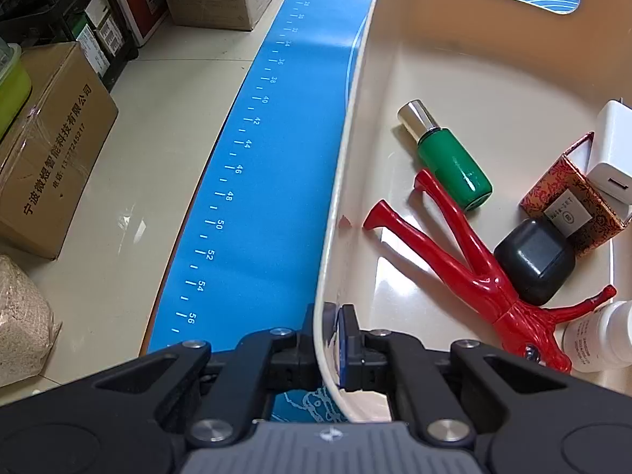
Query: Splitting the picture with one vertical line so the green bottle at (450,160) and the white charger land on different sides, which side gets the white charger: right or left?
Result: right
Query: Of the left or right border of the picture, which does the black case at (536,262) sit nearer to?
Result: right
Query: Suppose the white charger and the green bottle at (450,160) swapped positions. From the camera's view, which side of the white charger would the green bottle at (450,160) sit on, right or left?
Result: right
